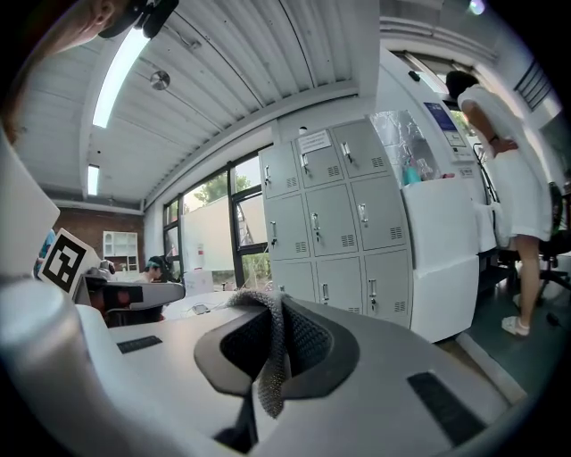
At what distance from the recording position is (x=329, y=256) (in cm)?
78.4

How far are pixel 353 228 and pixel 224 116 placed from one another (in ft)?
7.076

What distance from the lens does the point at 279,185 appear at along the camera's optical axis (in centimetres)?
93.8

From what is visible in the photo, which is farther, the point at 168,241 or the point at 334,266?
the point at 168,241

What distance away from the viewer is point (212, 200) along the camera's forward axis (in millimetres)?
2260

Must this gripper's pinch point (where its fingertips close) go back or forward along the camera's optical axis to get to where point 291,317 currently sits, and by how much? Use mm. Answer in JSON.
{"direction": "back", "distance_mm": 21}

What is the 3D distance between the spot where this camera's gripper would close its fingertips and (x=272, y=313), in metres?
0.020

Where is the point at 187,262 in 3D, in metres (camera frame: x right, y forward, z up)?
(-1.282, 1.537, -0.423)

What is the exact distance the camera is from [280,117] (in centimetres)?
152.3

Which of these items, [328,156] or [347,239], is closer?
[347,239]

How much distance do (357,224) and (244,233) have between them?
1604 millimetres

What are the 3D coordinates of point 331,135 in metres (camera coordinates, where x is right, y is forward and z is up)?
(0.333, 0.820, 0.684)

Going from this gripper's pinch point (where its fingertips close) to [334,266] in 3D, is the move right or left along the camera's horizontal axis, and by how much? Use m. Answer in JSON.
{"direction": "right", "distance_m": 0.301}

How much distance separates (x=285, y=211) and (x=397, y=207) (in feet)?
2.303

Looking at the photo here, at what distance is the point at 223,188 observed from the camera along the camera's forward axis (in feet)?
7.140

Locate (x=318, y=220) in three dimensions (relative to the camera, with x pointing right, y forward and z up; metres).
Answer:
(0.206, 0.825, 0.062)

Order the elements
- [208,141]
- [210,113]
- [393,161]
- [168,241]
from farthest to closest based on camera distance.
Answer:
[168,241] > [208,141] > [210,113] > [393,161]

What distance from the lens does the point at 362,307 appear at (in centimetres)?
68.1

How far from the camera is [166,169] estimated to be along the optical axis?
2165 mm

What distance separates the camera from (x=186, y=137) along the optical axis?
160.7 cm

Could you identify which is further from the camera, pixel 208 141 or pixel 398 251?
pixel 208 141

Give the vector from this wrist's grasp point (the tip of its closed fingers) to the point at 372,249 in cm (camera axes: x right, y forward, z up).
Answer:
(51.1, 58.9, -5.4)

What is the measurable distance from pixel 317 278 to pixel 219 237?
180.8cm

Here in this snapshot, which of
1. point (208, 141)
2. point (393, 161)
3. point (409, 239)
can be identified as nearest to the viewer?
point (409, 239)

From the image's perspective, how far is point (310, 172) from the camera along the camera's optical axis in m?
0.861

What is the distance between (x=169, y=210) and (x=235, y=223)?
2.532 meters

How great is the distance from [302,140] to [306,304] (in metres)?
1.094
